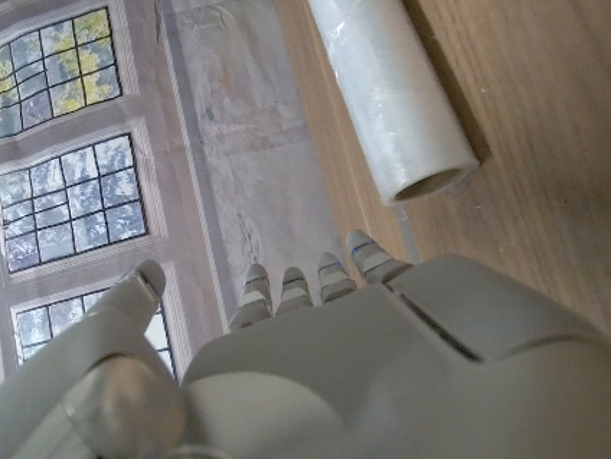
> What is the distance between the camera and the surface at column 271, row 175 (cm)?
52.7 cm
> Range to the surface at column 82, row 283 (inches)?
18.5 in
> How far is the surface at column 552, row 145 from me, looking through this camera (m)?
0.134 m
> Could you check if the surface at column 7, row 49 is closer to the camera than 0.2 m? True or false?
False
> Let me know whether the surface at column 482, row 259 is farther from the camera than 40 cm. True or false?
False
